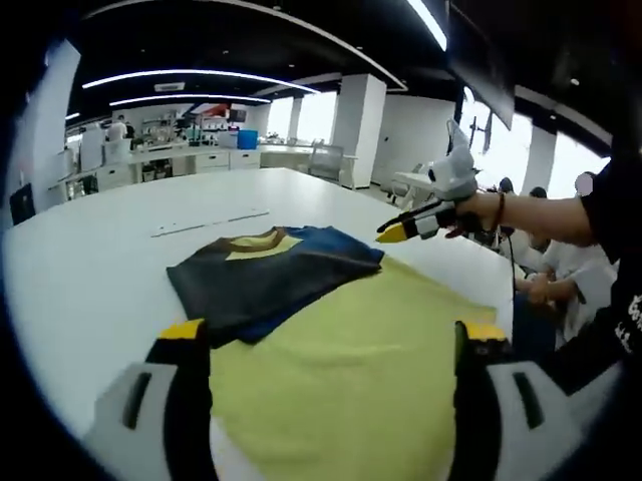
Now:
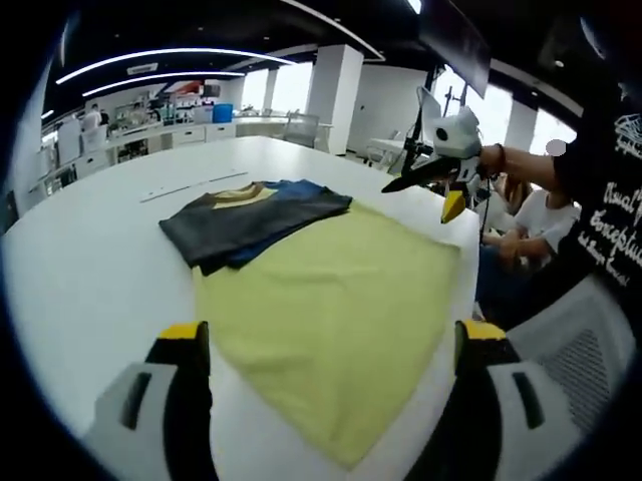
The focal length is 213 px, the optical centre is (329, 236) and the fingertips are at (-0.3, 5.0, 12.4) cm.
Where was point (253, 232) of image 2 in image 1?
[271, 300]
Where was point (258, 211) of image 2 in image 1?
[278, 268]
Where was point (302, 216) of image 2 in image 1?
[327, 279]
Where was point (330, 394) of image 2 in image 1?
out of view
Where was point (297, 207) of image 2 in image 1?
[322, 266]
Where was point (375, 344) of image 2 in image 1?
[398, 438]
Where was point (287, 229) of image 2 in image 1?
[310, 296]
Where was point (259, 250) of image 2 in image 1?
[276, 322]
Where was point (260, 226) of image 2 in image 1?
[279, 291]
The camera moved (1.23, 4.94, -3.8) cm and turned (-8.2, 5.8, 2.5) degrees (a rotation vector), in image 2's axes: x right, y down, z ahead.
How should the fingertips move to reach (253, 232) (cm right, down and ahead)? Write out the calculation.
Match in image 1: (271, 300)
Lens distortion: too large to triangulate
Depth by eye ~ 28.0 cm
Right of the camera ~ -10.6 cm
Down from the camera ~ -0.4 cm
Offset = (right, down, depth) - fingertips = (-10.6, -0.4, 28.0) - (-0.3, 5.0, 12.4) = (-10.3, -5.4, 15.6) cm
Between the fingers? no
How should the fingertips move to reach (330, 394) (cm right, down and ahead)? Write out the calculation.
Match in image 1: out of view, so can't triangulate
Depth by eye ~ 13.0 cm
Right of the camera ~ 0.0 cm
Down from the camera ~ 12.2 cm
Offset = (right, down, depth) - fingertips = (0.0, 12.2, 13.0) - (-0.3, 5.0, 12.4) = (0.3, 7.2, 0.6) cm
Between the fingers? no
